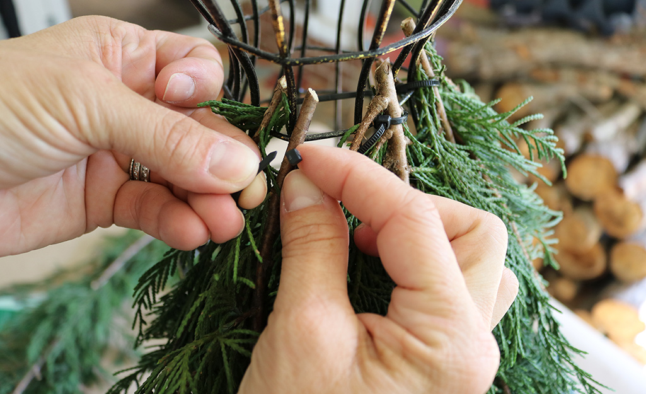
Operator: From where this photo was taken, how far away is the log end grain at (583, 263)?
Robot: It's 0.670 metres away.
